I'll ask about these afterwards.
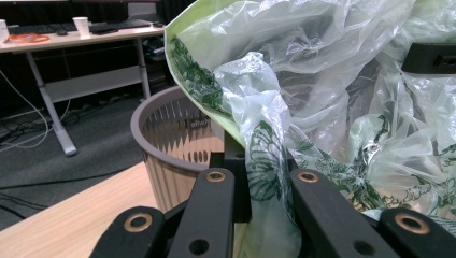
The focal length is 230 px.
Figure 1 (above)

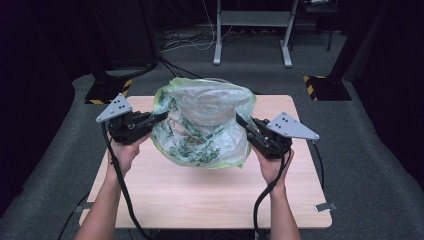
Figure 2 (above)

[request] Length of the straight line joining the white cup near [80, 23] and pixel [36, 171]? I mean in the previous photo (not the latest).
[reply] 0.941 m
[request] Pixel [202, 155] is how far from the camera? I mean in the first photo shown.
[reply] 0.363 m
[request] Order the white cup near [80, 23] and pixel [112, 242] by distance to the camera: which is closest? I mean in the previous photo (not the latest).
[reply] pixel [112, 242]
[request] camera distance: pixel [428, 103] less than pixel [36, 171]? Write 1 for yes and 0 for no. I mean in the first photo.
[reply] 1
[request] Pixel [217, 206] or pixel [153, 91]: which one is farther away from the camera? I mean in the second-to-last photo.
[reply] pixel [153, 91]
